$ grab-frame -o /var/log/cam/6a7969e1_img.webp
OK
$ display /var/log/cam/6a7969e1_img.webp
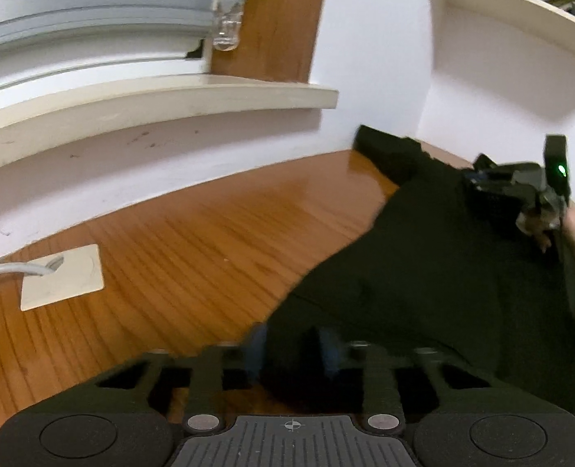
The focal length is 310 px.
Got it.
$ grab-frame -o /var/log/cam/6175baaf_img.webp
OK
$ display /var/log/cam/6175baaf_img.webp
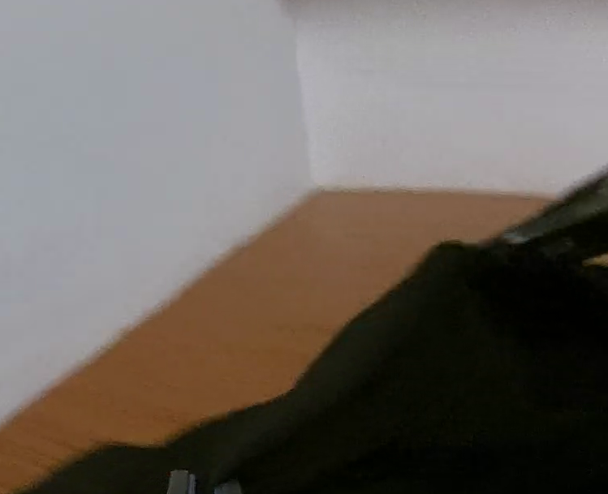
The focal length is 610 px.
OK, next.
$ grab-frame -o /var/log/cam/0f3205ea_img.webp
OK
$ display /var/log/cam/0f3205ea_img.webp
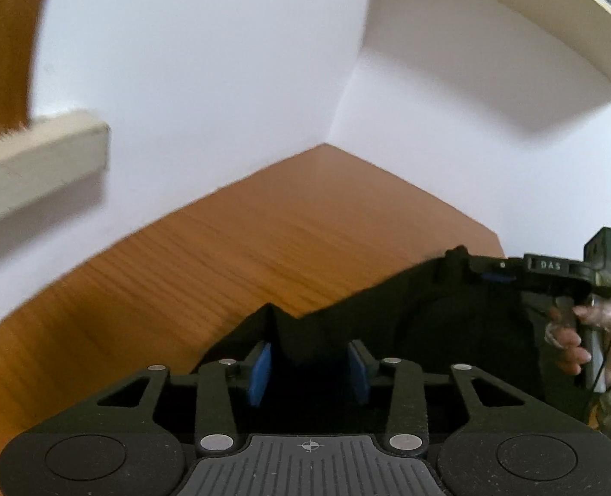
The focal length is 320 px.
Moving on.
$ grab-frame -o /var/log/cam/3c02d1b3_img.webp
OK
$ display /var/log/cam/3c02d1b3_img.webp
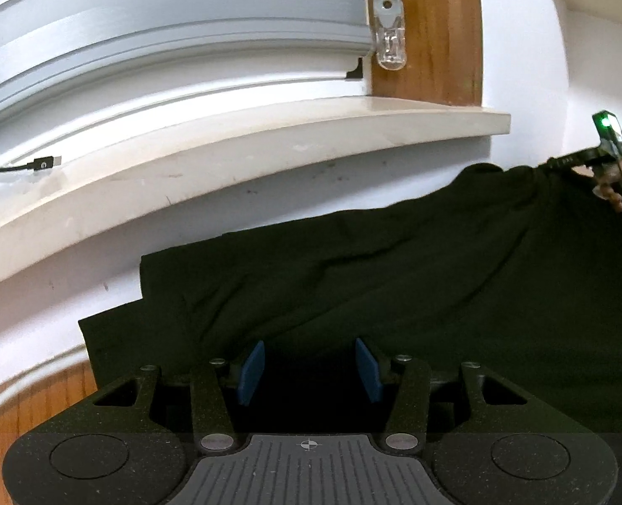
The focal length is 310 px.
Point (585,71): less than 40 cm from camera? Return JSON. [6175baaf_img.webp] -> {"answer": false}
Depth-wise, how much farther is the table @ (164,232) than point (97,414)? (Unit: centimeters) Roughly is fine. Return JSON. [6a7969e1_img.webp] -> {"answer_cm": 19}
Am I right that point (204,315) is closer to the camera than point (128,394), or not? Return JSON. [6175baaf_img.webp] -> {"answer": false}
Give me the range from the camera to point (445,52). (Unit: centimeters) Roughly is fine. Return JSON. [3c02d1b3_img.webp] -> {"answer_cm": 24}
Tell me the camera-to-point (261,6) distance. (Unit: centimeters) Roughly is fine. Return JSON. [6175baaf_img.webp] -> {"answer_cm": 58}
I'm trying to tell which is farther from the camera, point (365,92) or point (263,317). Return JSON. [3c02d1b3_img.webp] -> {"answer": "point (365,92)"}
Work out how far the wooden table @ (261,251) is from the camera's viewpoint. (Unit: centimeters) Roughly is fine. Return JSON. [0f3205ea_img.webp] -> {"answer_cm": 28}
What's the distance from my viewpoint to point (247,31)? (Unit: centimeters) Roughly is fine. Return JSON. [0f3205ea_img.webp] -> {"answer_cm": 25}
